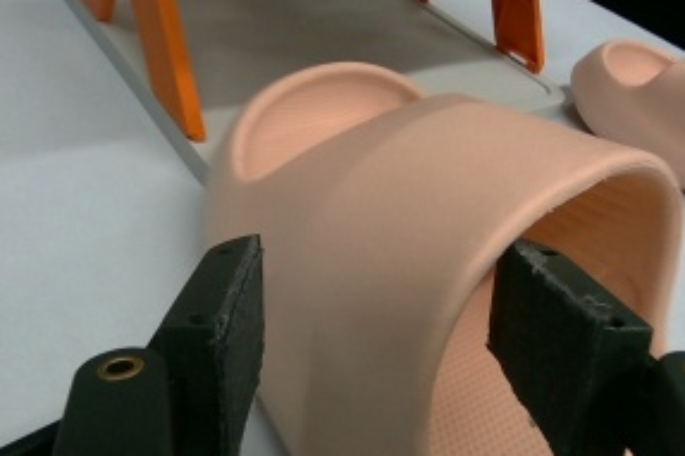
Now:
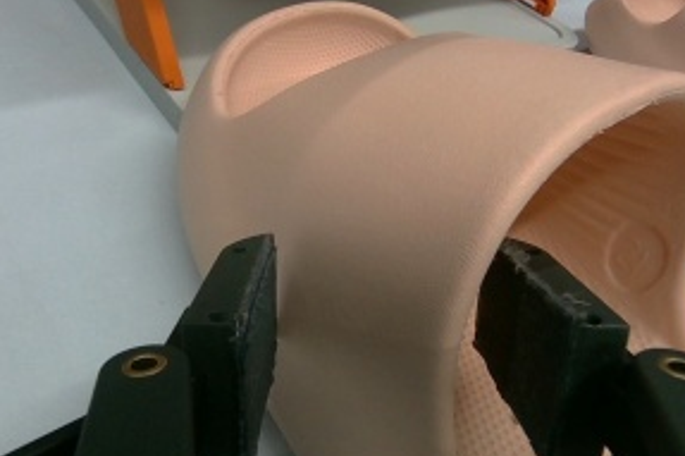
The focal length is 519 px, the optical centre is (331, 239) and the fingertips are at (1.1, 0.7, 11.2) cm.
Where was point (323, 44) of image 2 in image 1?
[339, 103]
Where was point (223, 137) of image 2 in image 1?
[243, 199]
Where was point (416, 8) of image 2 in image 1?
[420, 63]
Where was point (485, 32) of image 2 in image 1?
[480, 91]
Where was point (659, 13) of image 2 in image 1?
[639, 75]
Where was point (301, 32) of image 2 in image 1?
[319, 92]
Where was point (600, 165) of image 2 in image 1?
[570, 225]
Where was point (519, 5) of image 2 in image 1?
[511, 63]
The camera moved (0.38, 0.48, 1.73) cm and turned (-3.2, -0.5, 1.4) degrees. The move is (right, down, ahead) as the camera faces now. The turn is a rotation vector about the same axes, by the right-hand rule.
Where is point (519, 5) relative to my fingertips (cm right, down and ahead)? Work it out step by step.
In image 1: (511, 63)
Lens distortion: small
Without the rotation = (511, 63) rotated by (3.2, 0.5, -1.4) degrees = (515, 25)
Parallax in y = 25 - 5 = 20 px
Pixels from centre = 25 - 239 = -214 px
Depth = (focal length * move down - pixels from centre * move ahead) / parallax = (519 * 0.48 - (-214) * 1.73) / 20 = (249.12 - (-370.22)) / 20 = 619.34 / 20 = 31.0 cm
Right of the camera ~ 11.3 cm
Down from the camera ~ -14.1 cm
From the fingertips = (right, down, depth) - fingertips = (11.3, -14.1, 31.0) - (1.1, 0.7, 11.2) = (10.2, -14.8, 19.8) cm
Would the fingertips close on that exact spot? no
